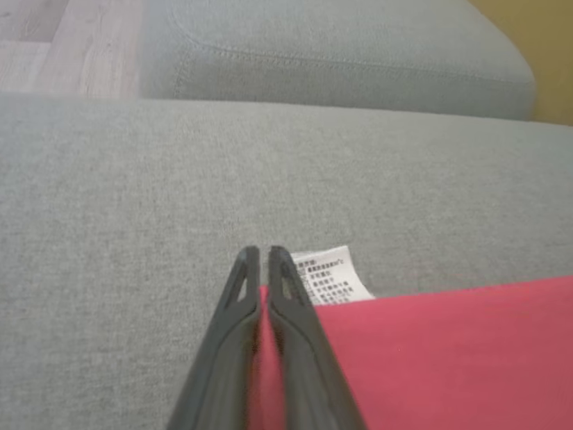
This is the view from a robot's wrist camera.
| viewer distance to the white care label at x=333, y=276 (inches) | 6.1 |
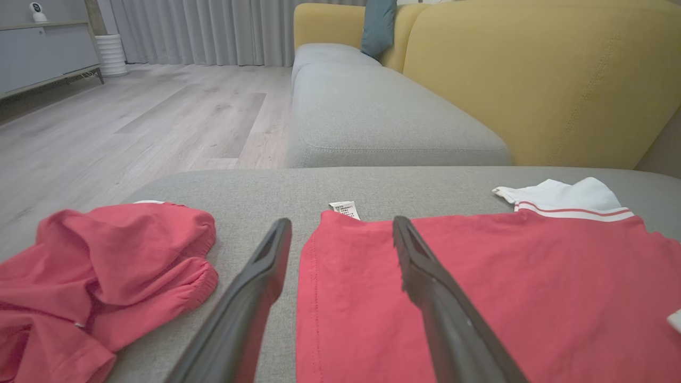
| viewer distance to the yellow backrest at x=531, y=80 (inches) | 25.0 |
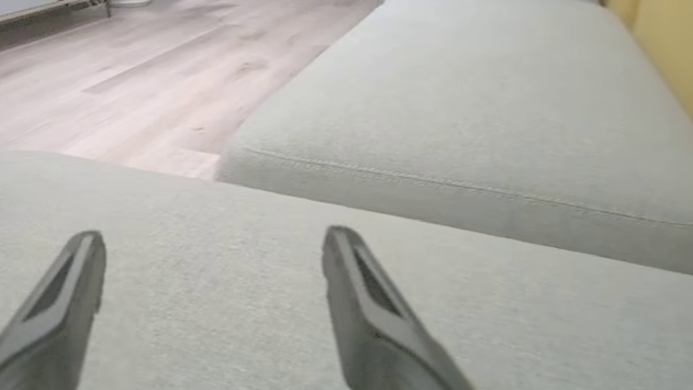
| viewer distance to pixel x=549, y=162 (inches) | 24.5 |
